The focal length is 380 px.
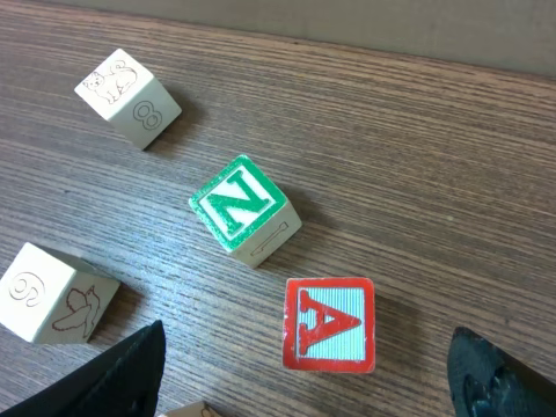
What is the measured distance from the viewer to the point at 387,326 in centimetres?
14.5

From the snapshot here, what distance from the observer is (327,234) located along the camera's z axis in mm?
164

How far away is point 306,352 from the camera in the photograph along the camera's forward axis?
0.12 m

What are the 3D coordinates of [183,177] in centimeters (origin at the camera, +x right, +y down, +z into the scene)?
(-4.6, -1.5, 19.1)

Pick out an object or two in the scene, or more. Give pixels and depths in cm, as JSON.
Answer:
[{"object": "cream cube", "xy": [50, 294], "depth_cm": 15.1}]

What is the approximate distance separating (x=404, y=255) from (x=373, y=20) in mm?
113

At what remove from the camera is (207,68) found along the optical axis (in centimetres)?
21.3

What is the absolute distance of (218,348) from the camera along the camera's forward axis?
0.16m

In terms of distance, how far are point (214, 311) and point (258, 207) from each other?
53 millimetres

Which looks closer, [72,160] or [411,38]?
[411,38]

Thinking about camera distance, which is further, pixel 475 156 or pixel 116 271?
pixel 116 271

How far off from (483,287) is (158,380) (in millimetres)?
120

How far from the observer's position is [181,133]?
20.1cm

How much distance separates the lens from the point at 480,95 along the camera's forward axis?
0.556 ft

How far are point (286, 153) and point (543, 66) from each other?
0.13 meters

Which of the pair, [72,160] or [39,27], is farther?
[39,27]

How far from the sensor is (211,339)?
0.524ft

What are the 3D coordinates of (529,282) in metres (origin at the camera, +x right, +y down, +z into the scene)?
(0.098, 0.029, 0.138)
